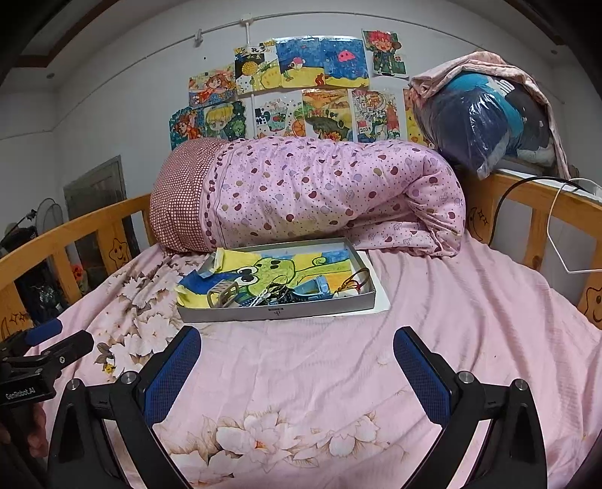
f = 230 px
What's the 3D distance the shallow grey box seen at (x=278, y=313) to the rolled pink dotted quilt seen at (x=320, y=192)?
11.4 in.
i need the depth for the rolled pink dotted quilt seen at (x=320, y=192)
19.8 in.
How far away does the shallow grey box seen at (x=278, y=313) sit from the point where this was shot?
14.4 in.
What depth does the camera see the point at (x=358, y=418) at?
7.5 in.
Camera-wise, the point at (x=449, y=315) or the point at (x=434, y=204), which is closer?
The point at (x=449, y=315).
